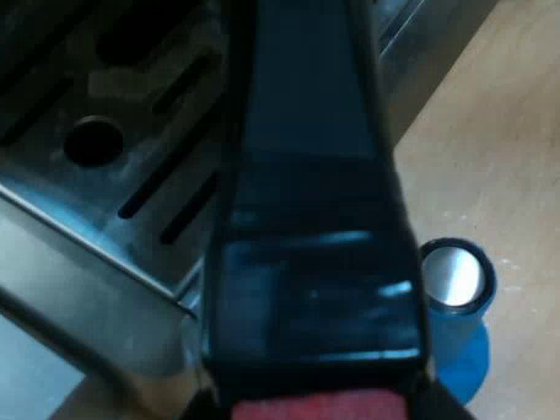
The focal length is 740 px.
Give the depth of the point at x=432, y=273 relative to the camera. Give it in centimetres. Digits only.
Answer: 20.5
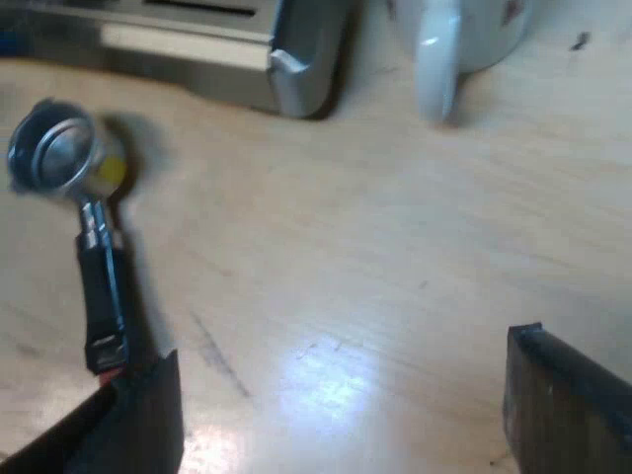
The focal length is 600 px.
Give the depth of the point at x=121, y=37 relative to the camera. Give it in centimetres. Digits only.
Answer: 33.5
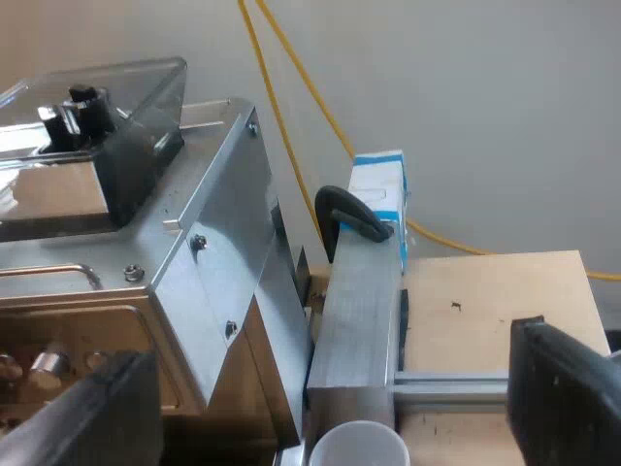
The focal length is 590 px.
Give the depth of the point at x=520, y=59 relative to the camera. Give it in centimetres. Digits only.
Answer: 108.3
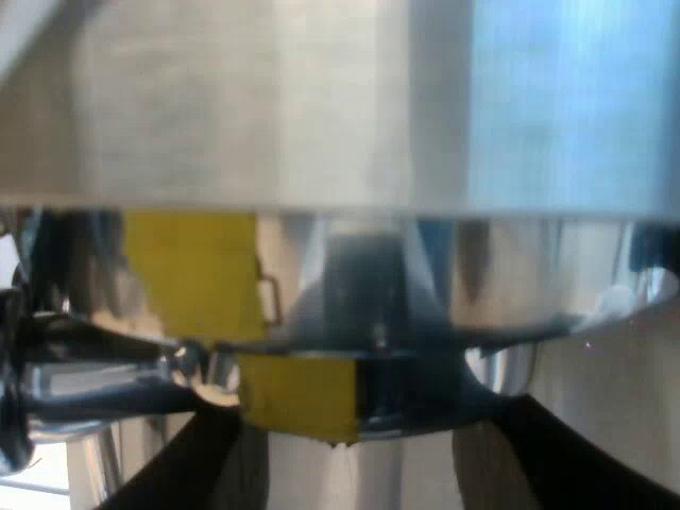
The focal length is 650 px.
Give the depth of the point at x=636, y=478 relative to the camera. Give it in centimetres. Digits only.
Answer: 7.5
